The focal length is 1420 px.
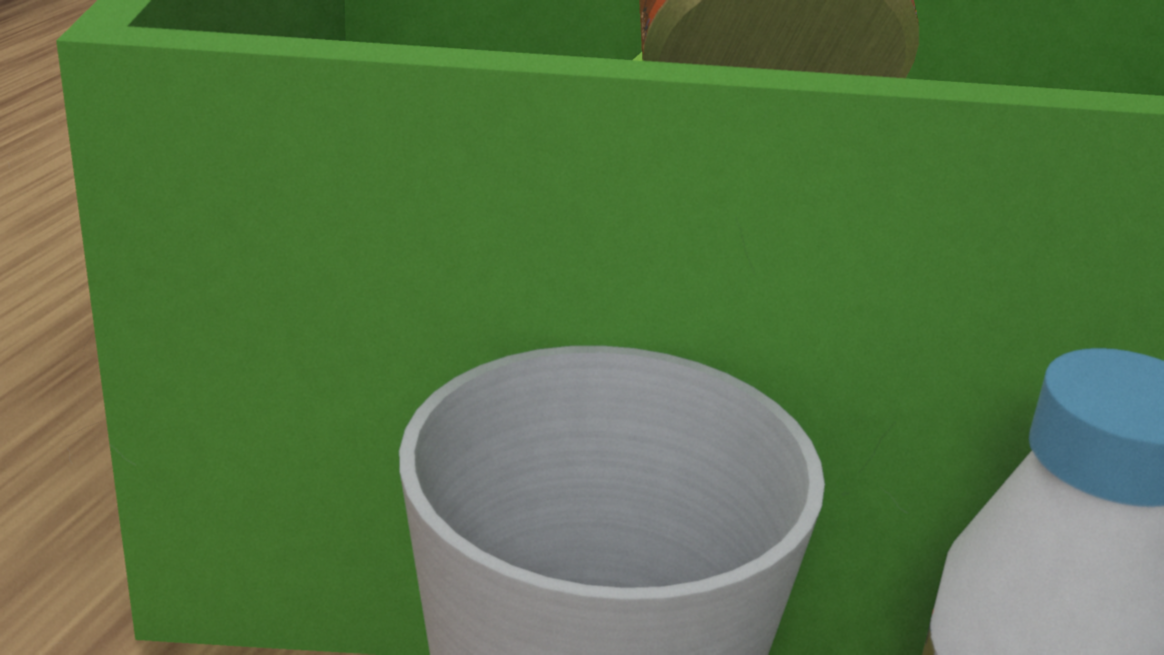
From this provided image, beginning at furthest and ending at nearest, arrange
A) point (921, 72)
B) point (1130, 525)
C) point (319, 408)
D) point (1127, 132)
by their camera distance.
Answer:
point (921, 72), point (319, 408), point (1127, 132), point (1130, 525)

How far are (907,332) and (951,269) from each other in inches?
0.73

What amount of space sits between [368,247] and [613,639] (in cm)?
11.0

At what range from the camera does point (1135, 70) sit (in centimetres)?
59.8

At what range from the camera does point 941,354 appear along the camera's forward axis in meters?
0.335

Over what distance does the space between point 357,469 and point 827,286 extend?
0.125 metres

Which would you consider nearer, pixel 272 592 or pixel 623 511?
pixel 623 511

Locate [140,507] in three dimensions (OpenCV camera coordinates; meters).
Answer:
(-0.113, 0.046, 0.363)

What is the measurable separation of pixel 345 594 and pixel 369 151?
0.129 metres

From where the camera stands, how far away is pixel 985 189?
31.3 cm

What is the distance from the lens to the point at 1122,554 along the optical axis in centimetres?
24.4

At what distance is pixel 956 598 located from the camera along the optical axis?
10.42 inches

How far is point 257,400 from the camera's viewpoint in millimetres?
345

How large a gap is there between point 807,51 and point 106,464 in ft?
0.833

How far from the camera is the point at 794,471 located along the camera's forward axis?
30.6cm

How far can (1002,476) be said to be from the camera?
352 millimetres

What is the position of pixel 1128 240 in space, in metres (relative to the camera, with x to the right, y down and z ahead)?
(0.123, -0.020, 0.318)

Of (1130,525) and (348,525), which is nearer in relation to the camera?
(1130,525)

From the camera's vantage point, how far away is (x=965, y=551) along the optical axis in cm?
26.7

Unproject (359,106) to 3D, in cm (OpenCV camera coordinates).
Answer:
(-4.8, -4.8, 30.6)

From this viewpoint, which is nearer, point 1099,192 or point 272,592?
point 1099,192

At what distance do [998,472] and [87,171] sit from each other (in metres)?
0.228

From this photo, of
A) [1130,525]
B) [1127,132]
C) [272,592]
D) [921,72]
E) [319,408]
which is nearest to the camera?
[1130,525]
